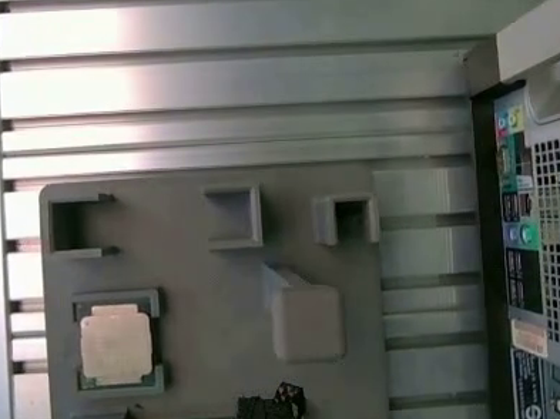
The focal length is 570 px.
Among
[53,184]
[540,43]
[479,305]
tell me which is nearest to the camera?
[540,43]

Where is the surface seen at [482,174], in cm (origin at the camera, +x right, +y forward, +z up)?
(12.8, 37.2, 2.2)

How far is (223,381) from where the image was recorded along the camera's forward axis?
0.364m

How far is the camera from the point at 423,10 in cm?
38.8

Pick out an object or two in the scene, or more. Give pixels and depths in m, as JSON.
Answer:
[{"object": "grey tray", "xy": [190, 281], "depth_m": 0.362}, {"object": "cpu", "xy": [118, 344], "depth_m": 0.341}, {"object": "worktop", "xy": [204, 39], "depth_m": 0.371}]

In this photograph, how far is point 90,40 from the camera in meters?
0.364

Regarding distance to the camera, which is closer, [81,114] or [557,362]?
[557,362]

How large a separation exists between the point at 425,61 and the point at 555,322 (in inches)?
7.14

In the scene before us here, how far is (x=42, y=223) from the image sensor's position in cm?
32.6

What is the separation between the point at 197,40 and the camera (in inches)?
14.61

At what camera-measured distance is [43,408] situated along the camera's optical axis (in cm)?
35.6

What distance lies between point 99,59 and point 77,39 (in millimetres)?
20

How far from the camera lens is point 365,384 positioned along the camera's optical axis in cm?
37.5

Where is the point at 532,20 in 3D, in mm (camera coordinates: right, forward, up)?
(129, 299, 97)

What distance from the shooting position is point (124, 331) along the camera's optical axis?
34.2cm

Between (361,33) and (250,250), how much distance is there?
16.3 cm

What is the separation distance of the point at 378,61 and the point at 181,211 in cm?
16.5

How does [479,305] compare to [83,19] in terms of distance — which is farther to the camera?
[479,305]
